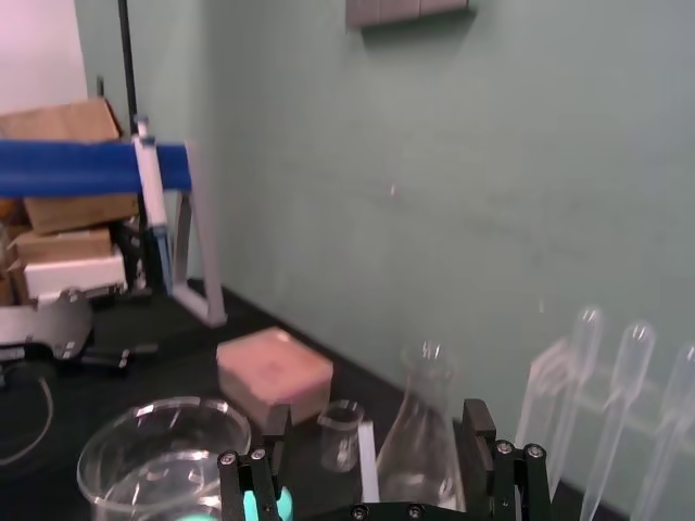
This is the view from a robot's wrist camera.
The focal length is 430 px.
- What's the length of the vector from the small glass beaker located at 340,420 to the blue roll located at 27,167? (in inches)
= 18.4
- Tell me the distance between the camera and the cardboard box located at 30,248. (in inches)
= 59.9
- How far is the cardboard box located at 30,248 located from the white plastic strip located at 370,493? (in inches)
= 70.1
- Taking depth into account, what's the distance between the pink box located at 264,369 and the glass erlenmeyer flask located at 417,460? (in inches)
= 8.3
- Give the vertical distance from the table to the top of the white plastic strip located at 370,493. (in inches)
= 7.1
